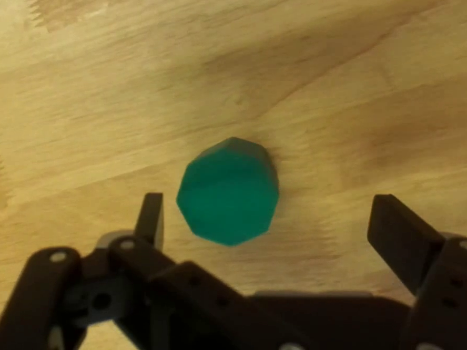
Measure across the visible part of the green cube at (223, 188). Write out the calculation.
Actual span ≈ 3.7 cm
Edge pixels: (183, 176), (276, 205)
Span in pixels = √((276 - 183)² + (205 - 176)²) = 97 px
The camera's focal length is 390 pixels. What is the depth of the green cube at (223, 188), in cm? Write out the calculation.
Depth = focal length · actual span / span in pixels = 390 · 3.7 / 97 = 14.9 cm
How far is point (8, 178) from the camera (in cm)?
20.8
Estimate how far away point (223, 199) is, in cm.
14.7
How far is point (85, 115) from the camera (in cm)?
19.3
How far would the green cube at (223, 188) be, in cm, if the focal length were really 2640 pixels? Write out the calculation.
Depth = focal length · actual span / span in pixels = 2640 · 3.7 / 97 = 100.7 cm
